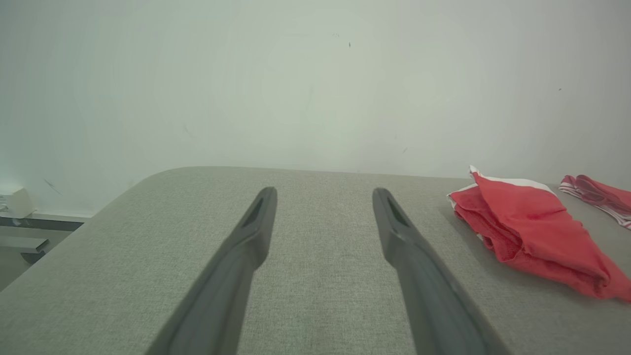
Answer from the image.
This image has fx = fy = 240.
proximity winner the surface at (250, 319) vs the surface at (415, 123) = surface at (250, 319)
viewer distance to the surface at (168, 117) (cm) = 60.7
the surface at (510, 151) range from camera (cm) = 67.0
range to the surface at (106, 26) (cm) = 51.2
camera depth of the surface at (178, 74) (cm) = 56.3
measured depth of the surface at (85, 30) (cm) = 51.2
